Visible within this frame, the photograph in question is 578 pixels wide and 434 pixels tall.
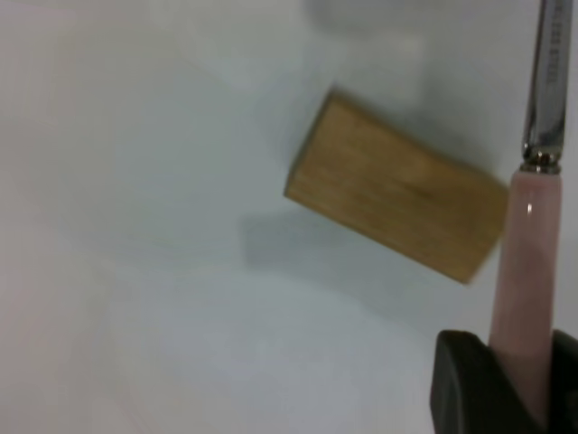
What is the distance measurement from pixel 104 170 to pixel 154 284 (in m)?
0.046

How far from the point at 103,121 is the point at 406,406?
0.512ft

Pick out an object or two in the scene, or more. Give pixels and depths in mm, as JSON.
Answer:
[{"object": "pink spoon", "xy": [523, 262], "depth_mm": 108}]

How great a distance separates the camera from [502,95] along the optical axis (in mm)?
173

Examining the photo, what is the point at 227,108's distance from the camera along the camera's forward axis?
0.590 ft

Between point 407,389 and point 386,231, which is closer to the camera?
point 386,231

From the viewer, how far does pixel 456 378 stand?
0.104 meters

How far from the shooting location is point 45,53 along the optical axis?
0.578 ft

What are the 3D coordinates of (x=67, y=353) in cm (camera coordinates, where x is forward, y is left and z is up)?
(21.9, 8.6, -5.2)

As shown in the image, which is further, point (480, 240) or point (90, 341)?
point (90, 341)

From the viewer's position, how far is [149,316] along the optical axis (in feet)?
0.692

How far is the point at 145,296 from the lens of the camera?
208mm

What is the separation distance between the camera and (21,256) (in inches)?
8.07

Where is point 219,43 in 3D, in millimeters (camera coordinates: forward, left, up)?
(172, 20, 55)

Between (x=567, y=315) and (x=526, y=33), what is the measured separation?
101mm

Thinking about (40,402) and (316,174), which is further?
(40,402)

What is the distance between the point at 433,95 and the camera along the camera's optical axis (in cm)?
17.4
